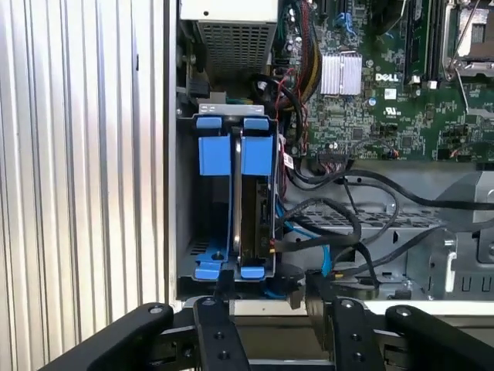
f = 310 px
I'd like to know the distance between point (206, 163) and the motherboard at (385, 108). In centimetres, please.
24.2
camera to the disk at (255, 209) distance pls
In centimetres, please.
21.8
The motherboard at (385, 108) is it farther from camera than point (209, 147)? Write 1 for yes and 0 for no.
1
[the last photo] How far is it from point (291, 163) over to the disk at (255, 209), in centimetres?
10.4
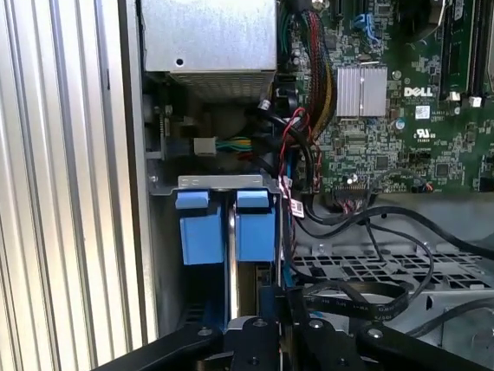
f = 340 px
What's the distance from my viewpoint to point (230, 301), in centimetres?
20.0
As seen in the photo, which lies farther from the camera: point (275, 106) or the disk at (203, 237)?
point (275, 106)
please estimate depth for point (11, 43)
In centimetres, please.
31.8
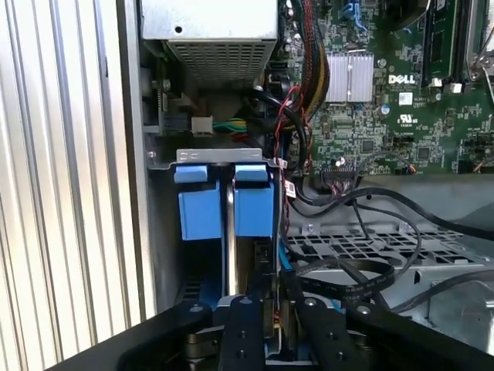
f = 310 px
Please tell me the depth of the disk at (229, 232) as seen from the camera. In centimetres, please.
17.1
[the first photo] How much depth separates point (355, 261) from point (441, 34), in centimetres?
6.4
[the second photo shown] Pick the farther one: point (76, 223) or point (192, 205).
point (76, 223)
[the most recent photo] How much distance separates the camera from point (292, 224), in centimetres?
31.8
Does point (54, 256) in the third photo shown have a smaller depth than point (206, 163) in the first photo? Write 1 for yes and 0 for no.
0
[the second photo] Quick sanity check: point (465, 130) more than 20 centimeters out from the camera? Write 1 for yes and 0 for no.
1
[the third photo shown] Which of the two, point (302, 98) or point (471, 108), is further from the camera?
point (471, 108)
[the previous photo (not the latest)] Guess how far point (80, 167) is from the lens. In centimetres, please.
33.3
